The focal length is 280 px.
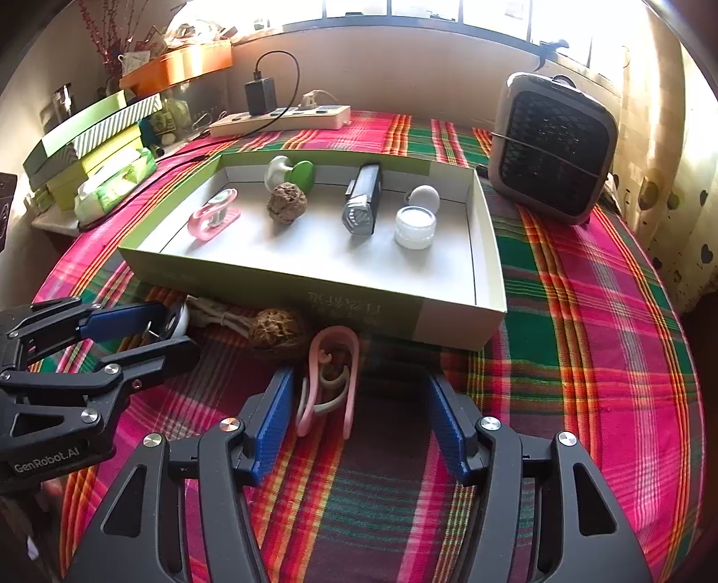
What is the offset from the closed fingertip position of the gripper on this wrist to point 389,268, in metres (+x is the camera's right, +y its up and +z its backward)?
(0.019, 0.056, -0.039)

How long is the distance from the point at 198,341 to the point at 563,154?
0.307 meters

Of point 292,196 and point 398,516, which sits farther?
point 292,196

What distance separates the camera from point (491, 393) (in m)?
0.119

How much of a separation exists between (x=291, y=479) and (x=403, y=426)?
0.179 feet

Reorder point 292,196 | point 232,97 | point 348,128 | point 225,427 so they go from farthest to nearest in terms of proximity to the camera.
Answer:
point 232,97 → point 348,128 → point 292,196 → point 225,427

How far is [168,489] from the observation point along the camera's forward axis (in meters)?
0.049

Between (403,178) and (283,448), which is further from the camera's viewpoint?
(403,178)

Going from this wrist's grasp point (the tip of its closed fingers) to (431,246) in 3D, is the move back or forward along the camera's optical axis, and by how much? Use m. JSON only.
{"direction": "forward", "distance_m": 0.051}

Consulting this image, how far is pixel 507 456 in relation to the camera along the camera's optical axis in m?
0.060

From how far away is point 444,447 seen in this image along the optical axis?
8.4 centimetres

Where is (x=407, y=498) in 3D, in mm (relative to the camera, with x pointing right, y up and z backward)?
(21, -81, -91)

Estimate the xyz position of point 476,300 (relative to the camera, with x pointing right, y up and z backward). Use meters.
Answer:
(0.070, 0.000, -0.151)

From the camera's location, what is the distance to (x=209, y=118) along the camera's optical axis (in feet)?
1.537

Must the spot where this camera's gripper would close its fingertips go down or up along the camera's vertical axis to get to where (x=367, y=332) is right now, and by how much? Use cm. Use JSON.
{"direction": "up", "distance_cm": 2.1}

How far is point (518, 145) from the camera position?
18.5cm

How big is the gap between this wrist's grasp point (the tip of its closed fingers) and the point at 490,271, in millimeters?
86

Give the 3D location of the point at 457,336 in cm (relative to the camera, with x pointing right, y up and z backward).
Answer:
(4.7, -1.7, -12.4)

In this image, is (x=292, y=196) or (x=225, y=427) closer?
(x=225, y=427)

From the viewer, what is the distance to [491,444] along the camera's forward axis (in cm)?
6.7

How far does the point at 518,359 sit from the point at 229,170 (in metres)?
0.292

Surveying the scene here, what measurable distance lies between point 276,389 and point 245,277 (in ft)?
0.191

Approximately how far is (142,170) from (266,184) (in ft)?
0.890

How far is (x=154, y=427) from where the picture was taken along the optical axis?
0.344 ft

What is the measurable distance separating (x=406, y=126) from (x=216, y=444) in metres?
0.461

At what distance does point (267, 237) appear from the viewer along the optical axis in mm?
189

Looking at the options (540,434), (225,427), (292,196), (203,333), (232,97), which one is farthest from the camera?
(232,97)
